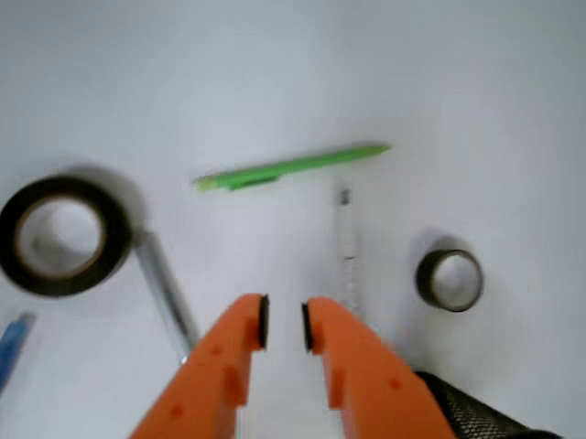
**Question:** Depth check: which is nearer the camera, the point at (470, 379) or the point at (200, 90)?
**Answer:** point at (200, 90)

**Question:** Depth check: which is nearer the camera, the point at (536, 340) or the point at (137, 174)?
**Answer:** point at (137, 174)

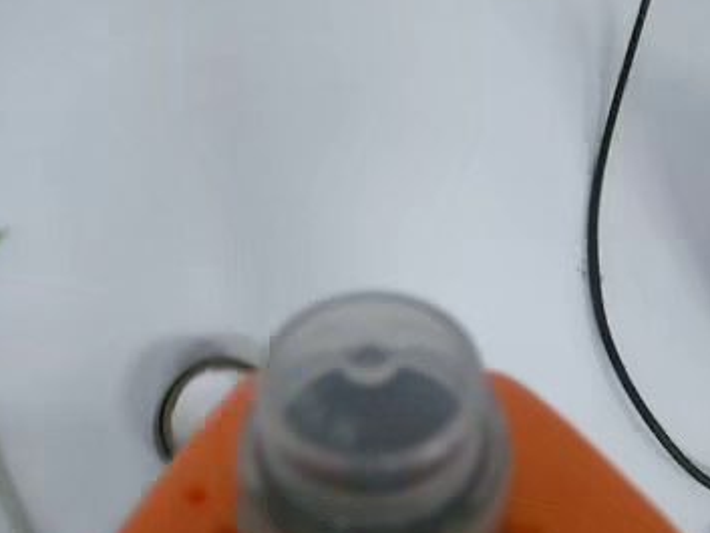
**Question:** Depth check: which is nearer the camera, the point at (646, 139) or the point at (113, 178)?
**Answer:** point at (113, 178)

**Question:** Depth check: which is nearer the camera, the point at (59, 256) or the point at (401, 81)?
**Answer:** point at (59, 256)

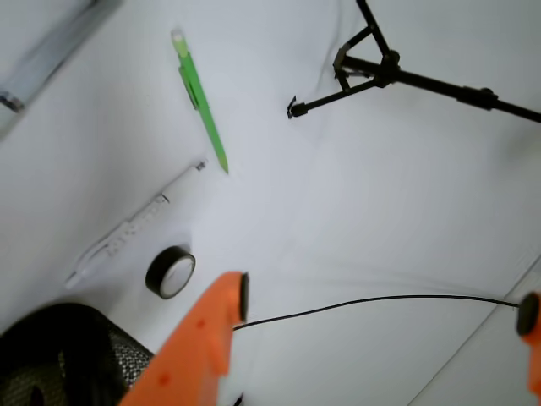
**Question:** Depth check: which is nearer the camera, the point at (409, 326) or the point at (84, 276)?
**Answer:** point at (84, 276)

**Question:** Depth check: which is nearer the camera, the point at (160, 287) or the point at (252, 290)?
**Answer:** point at (160, 287)

